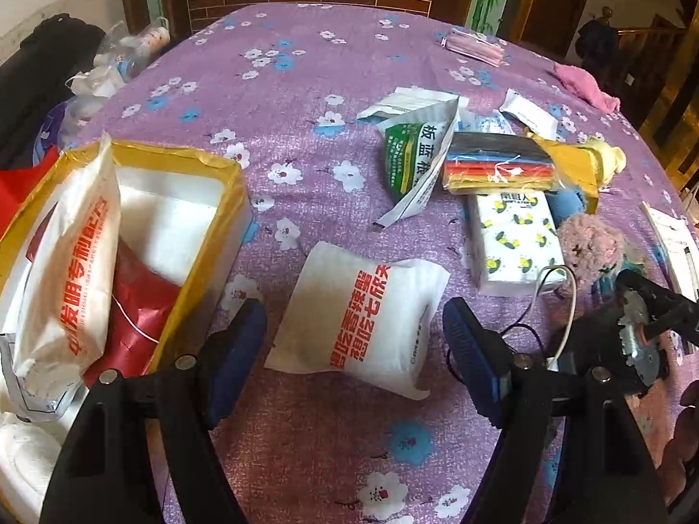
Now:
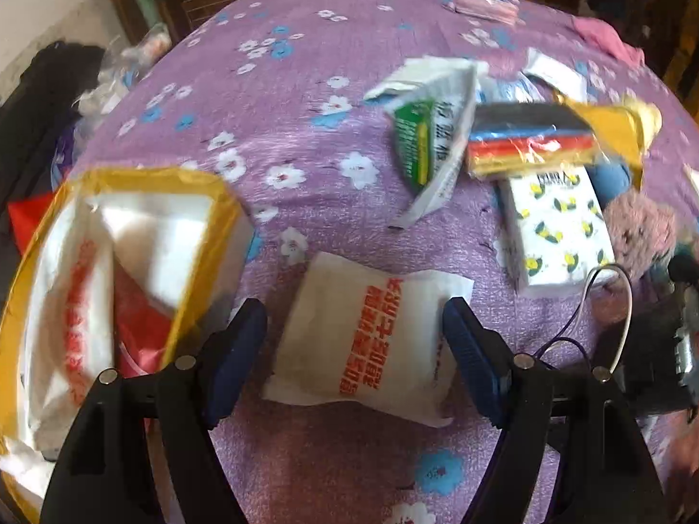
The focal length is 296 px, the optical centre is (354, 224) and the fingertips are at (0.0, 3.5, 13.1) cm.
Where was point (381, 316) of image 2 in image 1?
[369, 298]
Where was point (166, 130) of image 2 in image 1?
[171, 119]
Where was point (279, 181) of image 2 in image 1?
[279, 177]
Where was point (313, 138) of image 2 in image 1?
[313, 143]
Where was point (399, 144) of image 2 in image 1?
[387, 157]
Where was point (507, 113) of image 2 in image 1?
[481, 141]
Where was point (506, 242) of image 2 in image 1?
[470, 249]
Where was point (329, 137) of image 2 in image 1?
[327, 144]
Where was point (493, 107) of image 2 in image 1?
[469, 135]
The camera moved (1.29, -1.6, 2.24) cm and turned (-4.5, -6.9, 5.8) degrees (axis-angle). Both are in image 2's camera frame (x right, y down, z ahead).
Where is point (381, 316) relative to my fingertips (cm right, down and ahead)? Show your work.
Same point in image 1: (369, 298)
Lens distortion: small
With the camera's turn undone = (369, 298) rotated by (4.5, 6.9, -5.8) degrees = (411, 271)
Disparity in y = 271 - 316 = -45 px
Pixels from centre = 271 - 224 = 47 px
Depth = (focal length × move down - pixels from centre × move ahead) / disparity = (296 × (-1.6) - 47 × 2.24) / (-45) = (-473.6 - 105.28) / (-45) = -578.88 / (-45) = 12.9 cm
Right of the camera ≈ 1.2 cm
Down from the camera ≈ 4.2 cm
From the fingertips = (right, down, depth) - fingertips = (1.2, 4.2, 12.9) - (0.0, 3.5, 13.1) = (1.2, 0.7, -0.2) cm
Between the fingers? yes
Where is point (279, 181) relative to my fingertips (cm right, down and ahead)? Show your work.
Same point in image 1: (279, 177)
Lens distortion: small
With the camera's turn undone = (279, 177) rotated by (4.5, 6.9, -5.8) degrees = (310, 160)
Disparity in x = 310 - 279 = 31 px
Pixels from centre = 310 - 354 = -44 px
Depth = (focal length × move right - pixels from centre × move ahead) / disparity = (296 × 1.29 - (-44) × 2.24) / 31 = (381.84 - (-98.56)) / 31 = 480.4 / 31 = 15.5 cm
Right of the camera = (x - centre x) × depth / focal length = (279 - 354) × 15.5 / 296 = -3.9 cm
Down from the camera = (y - centre y) × depth / focal length = (181 - 224) × 15.5 / 296 = -2.3 cm
From the fingertips = (right, down, depth) - fingertips = (-3.9, -2.3, 15.5) - (0.0, 3.5, 13.1) = (-3.9, -5.8, 2.4) cm
Between the fingers? no
